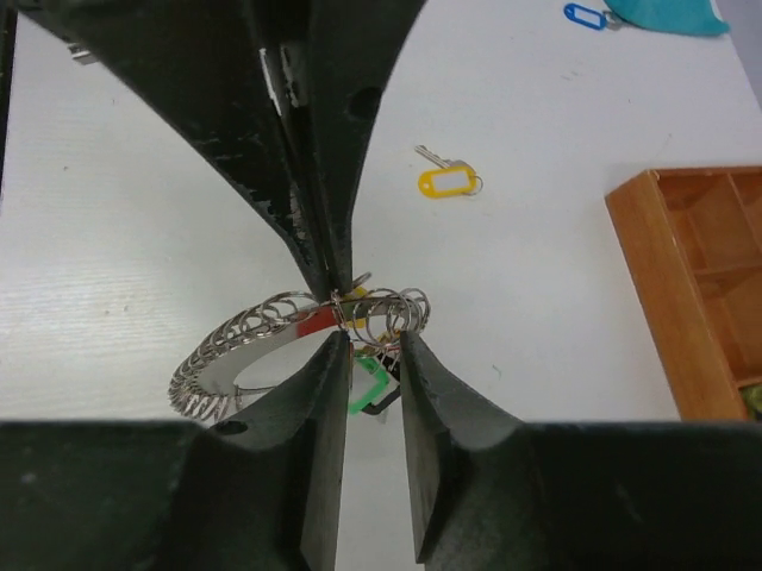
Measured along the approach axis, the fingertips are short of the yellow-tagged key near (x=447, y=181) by 20.9 centimeters.
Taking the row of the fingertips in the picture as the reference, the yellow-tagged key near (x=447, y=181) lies above it.
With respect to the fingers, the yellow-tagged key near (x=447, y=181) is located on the right.
